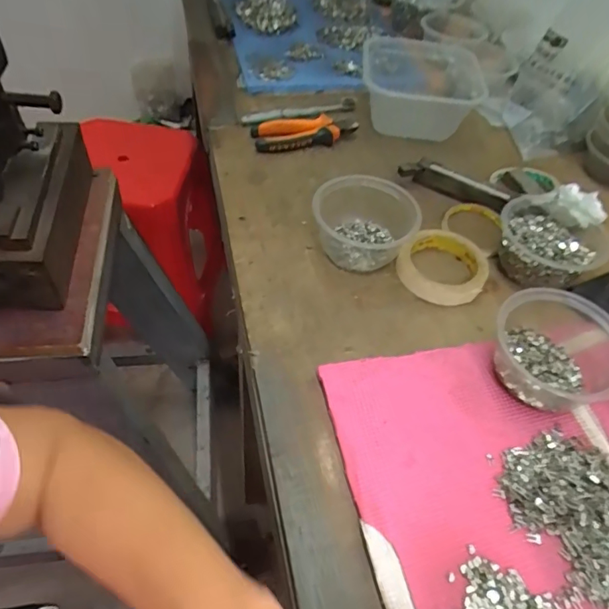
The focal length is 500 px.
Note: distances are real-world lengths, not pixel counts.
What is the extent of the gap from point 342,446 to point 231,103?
534 mm

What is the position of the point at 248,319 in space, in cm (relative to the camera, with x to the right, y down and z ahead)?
(-5.6, 1.5, 49.9)

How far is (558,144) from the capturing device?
73.3 cm

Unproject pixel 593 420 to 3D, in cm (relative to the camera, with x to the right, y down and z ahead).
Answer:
(25.9, 10.5, 45.1)

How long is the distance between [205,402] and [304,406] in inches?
24.13

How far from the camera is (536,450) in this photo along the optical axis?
424 millimetres

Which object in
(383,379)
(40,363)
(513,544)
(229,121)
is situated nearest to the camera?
(513,544)

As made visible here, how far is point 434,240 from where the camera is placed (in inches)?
22.83

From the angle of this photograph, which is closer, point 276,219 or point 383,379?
point 383,379

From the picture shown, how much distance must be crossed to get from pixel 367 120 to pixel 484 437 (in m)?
0.480

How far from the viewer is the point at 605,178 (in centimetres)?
69.9

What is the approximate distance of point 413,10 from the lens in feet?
2.854

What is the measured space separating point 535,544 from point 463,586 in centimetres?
6.8

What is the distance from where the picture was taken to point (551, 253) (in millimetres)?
528

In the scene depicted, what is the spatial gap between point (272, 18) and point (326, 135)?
309 millimetres

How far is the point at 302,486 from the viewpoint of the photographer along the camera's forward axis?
1.332 ft

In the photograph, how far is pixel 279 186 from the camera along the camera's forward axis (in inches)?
25.03

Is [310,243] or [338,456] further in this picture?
[310,243]

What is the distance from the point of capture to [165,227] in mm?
1041

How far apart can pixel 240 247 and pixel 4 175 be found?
0.254 meters

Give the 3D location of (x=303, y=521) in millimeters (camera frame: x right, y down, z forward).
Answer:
(-1, 167, 389)

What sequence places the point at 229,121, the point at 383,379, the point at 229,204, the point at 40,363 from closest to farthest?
the point at 383,379 < the point at 40,363 < the point at 229,204 < the point at 229,121

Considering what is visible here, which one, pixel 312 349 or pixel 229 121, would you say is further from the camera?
pixel 229 121
